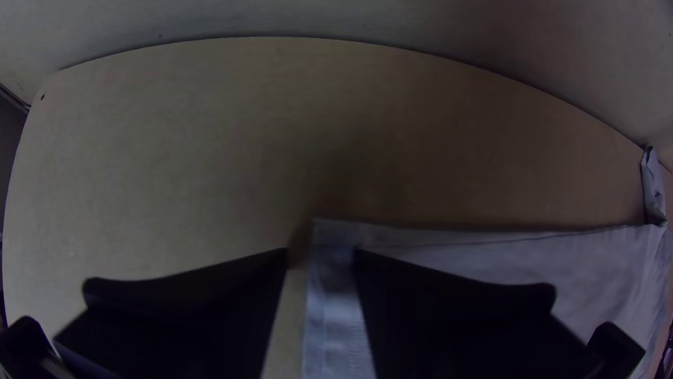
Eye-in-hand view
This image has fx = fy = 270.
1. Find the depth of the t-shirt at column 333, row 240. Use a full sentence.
From the viewpoint of this photo, the t-shirt at column 333, row 240 is 13 cm away.
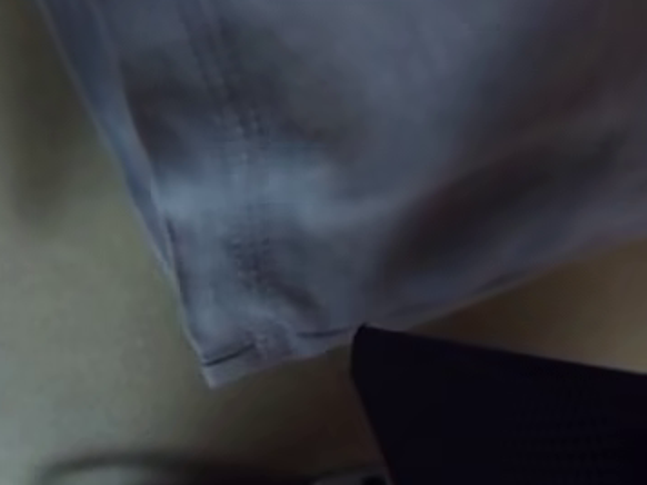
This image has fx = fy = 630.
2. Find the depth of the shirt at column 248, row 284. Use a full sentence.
From the viewpoint of this photo, the shirt at column 248, row 284 is 13 cm away.
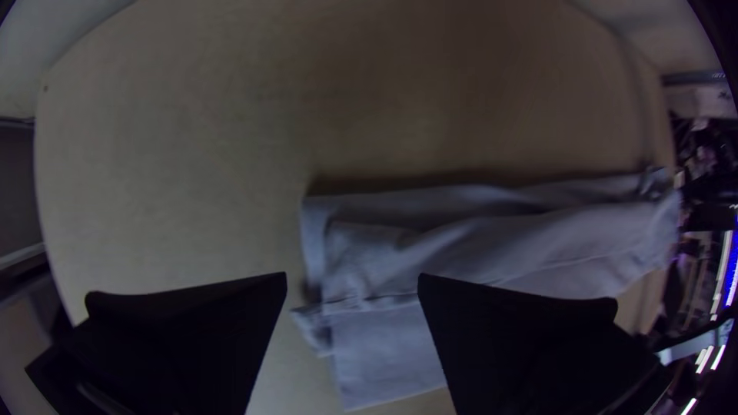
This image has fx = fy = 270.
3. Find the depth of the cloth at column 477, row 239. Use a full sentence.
From the viewpoint of this photo, the cloth at column 477, row 239 is 15 cm away.
